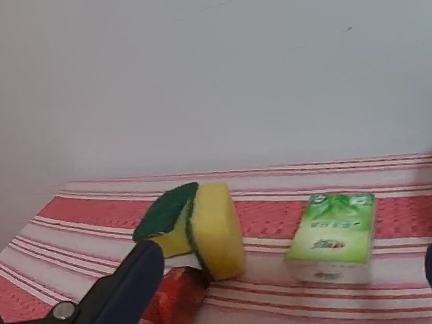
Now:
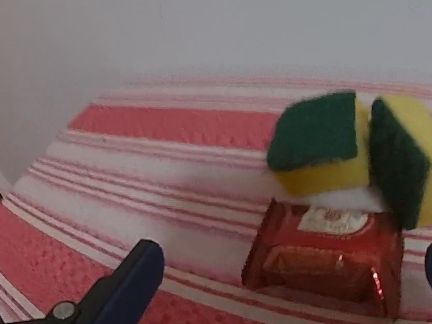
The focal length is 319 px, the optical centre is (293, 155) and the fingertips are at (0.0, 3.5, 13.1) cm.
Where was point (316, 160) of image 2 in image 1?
[152, 234]
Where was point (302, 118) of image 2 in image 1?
[160, 204]
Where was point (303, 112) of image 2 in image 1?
[163, 200]
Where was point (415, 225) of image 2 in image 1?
[214, 278]
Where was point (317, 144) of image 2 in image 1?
[154, 223]
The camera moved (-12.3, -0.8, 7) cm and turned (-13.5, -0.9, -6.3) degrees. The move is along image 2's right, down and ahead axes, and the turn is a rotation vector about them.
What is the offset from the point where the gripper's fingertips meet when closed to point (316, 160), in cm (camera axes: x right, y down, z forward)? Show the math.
Same point in image 1: (152, 234)
Lens distortion: too large to triangulate
Depth ≈ 16.8 cm
Right of the camera = (x - centre x) * depth / focal length = (316 - 293) * 16.8 / 319 = 1.2 cm
Down from the camera = (y - centre y) * depth / focal length = (160 - 155) * 16.8 / 319 = 0.3 cm
Offset = (right, down, depth) - fingertips = (1.2, 0.3, 16.8) - (0.0, 3.5, 13.1) = (1.2, -3.2, 3.7) cm
Between the fingers? no
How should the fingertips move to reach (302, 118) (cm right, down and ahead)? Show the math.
Same point in image 1: (160, 204)
Lens distortion: too large to triangulate
Depth ≈ 19.8 cm
Right of the camera = (x - centre x) * depth / focal length = (302 - 293) * 19.8 / 319 = 0.6 cm
Down from the camera = (y - centre y) * depth / focal length = (118 - 155) * 19.8 / 319 = -2.3 cm
Offset = (right, down, depth) - fingertips = (0.6, -2.3, 19.8) - (0.0, 3.5, 13.1) = (0.6, -5.8, 6.7) cm
Between the fingers? no
